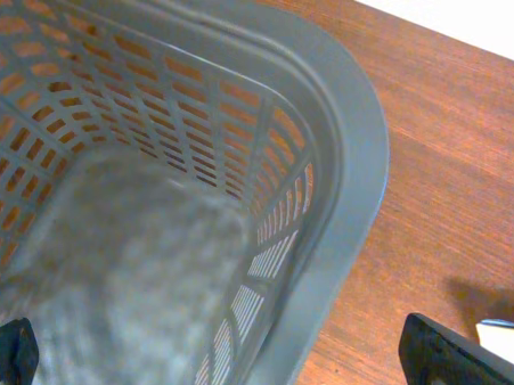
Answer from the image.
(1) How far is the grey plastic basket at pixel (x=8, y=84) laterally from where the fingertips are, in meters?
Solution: left: 0.174
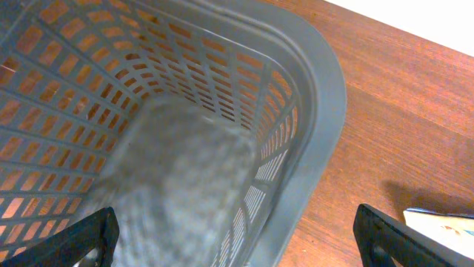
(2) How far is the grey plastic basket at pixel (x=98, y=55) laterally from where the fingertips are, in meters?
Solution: left: 0.175
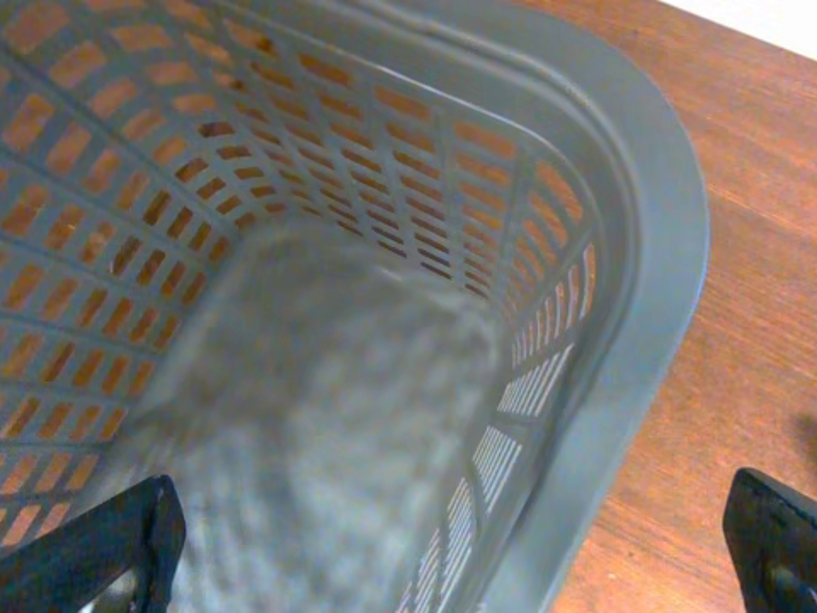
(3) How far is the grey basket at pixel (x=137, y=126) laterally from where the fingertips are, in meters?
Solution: left: 0.182
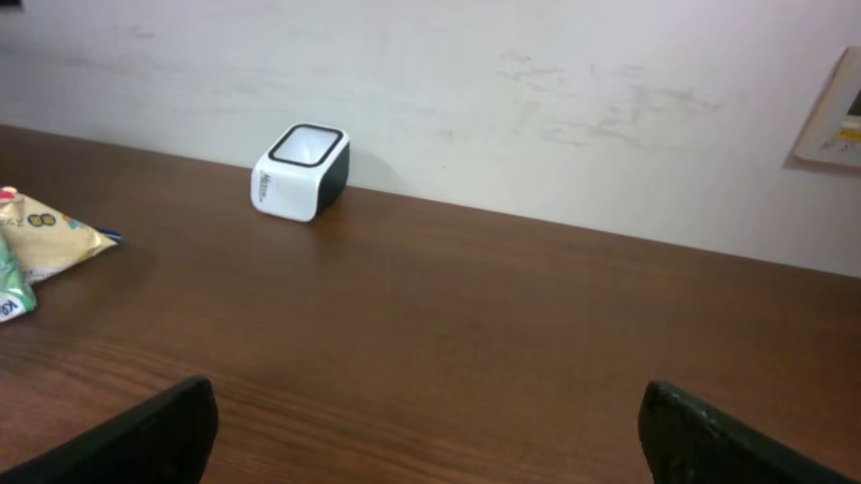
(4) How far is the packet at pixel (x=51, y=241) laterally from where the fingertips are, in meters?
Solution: left: 0.309
